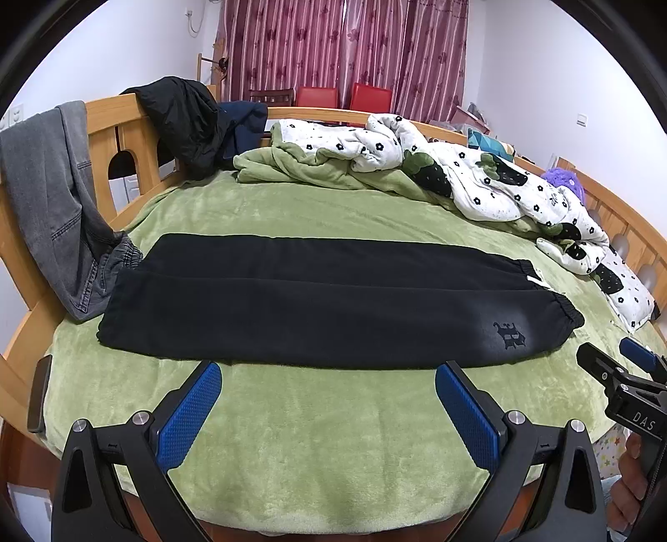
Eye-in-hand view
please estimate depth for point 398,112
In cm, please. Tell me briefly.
About 195.5 cm from the camera.
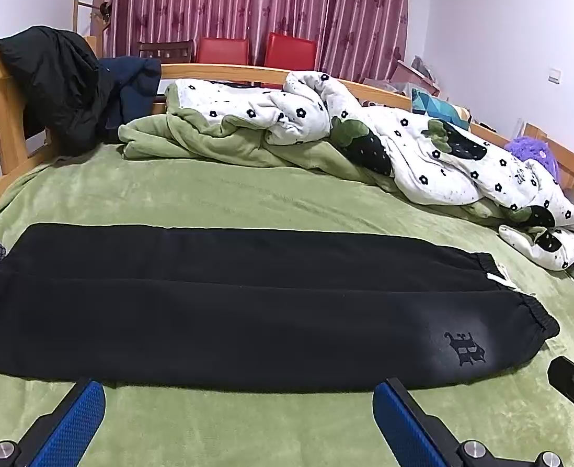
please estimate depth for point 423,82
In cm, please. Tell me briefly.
About 203.0 cm from the camera.
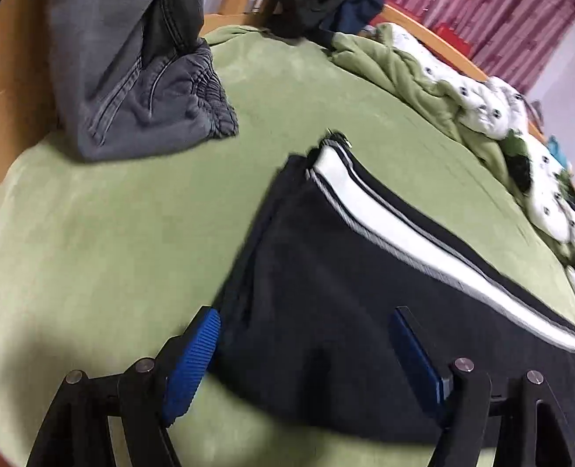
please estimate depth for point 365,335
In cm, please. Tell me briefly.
About 17.1 cm from the camera.
